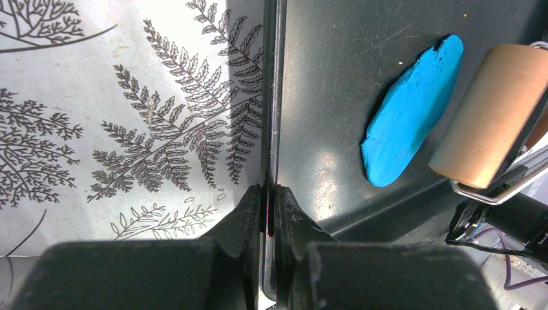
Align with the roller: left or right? right
